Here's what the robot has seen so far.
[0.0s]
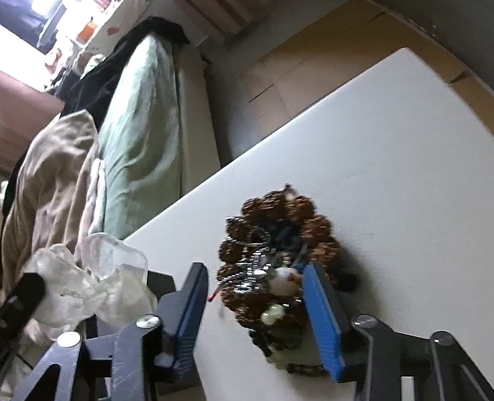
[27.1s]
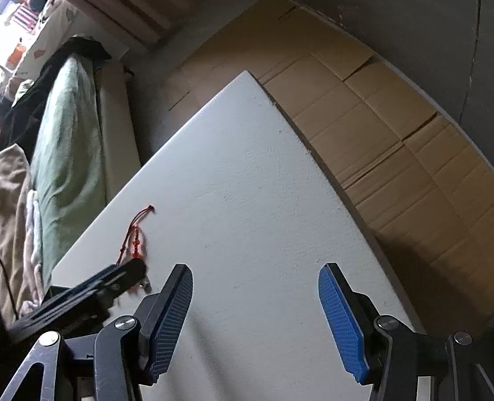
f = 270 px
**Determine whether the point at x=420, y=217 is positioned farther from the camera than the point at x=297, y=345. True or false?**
True

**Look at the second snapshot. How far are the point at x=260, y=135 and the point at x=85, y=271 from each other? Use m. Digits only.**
0.284

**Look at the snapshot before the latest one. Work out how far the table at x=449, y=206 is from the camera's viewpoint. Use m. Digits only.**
0.127

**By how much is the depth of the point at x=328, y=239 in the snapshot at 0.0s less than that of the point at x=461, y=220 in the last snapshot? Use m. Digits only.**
0.286

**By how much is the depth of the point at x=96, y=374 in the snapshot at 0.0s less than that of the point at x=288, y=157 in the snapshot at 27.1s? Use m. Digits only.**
0.124

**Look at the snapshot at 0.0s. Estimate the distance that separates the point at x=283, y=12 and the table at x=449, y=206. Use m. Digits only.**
1.435

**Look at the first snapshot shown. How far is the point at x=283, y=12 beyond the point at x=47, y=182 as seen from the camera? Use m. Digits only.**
0.631

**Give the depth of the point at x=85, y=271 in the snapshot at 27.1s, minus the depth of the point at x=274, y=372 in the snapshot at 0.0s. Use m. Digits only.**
0.144

